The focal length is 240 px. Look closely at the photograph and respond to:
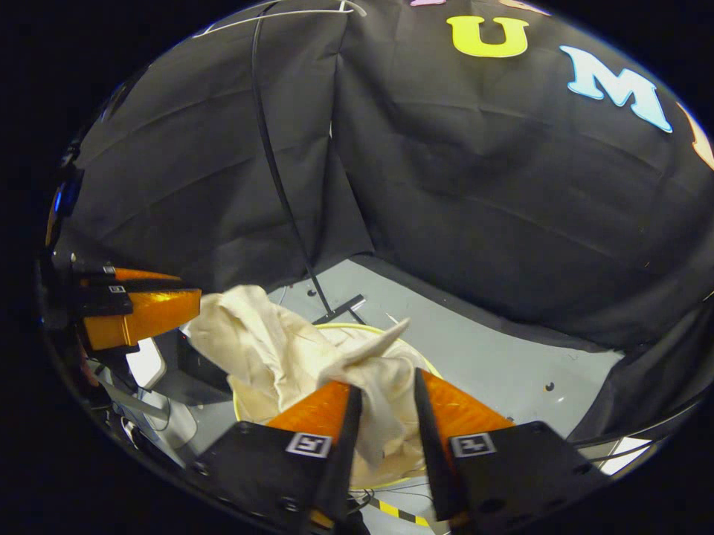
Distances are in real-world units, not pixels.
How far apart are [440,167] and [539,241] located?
416 mm

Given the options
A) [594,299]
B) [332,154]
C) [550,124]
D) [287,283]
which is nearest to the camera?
[550,124]

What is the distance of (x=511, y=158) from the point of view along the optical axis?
499mm

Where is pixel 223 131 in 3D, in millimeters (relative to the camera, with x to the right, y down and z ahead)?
(-586, -635, 724)

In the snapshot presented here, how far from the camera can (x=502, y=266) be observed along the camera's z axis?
0.715 meters

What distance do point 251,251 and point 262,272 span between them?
0.143m

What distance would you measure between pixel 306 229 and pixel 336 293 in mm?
377

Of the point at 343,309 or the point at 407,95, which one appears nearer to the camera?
the point at 407,95

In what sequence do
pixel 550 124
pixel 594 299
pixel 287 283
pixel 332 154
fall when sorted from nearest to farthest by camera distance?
pixel 550 124
pixel 594 299
pixel 332 154
pixel 287 283

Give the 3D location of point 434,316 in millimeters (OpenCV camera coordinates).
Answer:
(295, 217, 863)

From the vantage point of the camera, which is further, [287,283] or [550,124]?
[287,283]

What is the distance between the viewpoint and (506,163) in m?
0.520

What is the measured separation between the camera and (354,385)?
0.384ft

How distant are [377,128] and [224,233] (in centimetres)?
82.1

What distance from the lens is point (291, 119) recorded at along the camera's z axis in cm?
77.1

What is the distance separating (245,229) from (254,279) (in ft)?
1.016

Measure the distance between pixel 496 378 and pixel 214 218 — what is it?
132.7 cm

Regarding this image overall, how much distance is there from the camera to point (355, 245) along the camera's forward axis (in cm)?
118.1

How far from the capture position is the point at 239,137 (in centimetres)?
77.6

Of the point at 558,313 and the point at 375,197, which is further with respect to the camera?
the point at 375,197

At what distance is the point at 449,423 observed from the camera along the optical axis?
6.9cm

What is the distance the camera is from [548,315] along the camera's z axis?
2.182ft

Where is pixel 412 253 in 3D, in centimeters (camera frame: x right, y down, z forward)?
(23.0, -6.6, 97.4)
